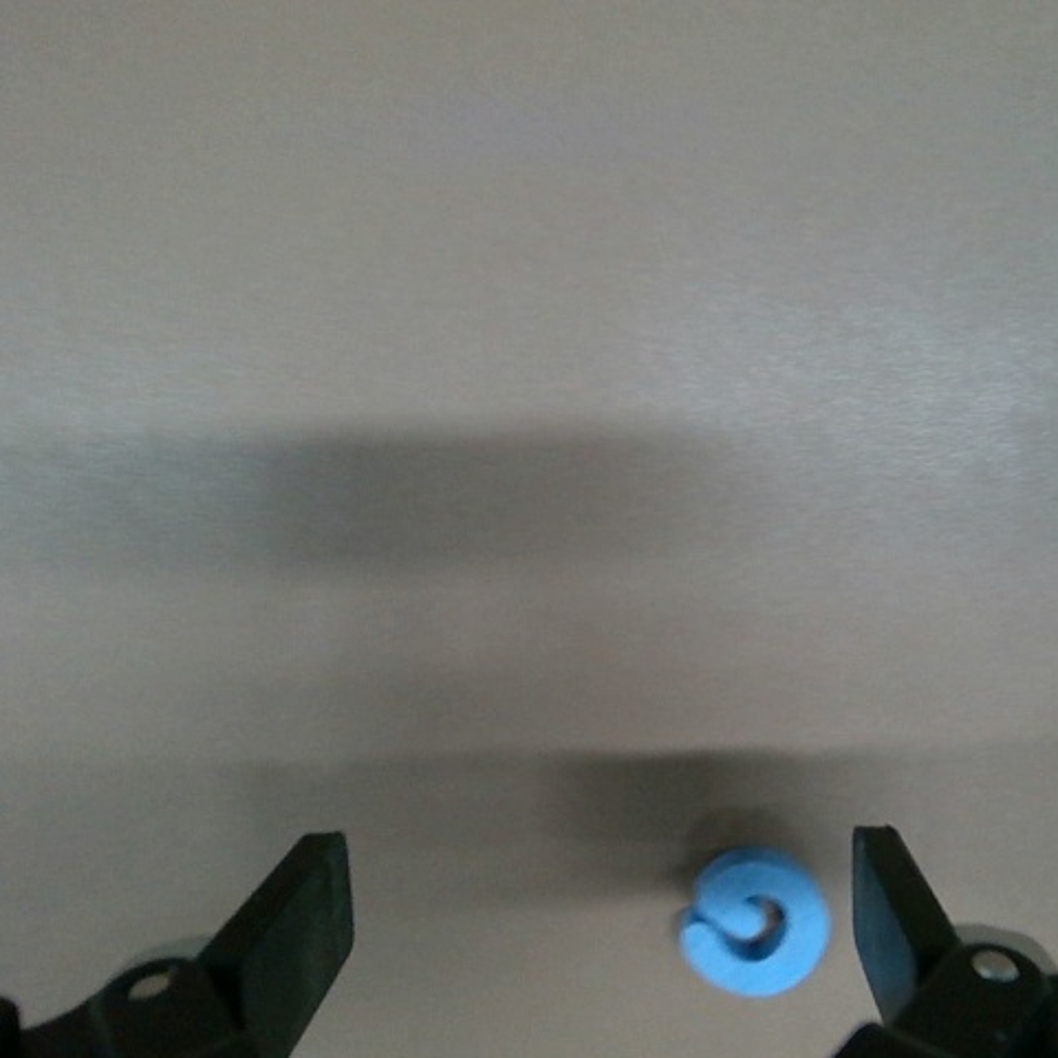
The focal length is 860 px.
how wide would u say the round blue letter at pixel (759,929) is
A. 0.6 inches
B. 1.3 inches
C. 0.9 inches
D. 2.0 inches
B. 1.3 inches
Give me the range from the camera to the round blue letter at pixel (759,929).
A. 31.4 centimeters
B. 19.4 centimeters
B. 19.4 centimeters
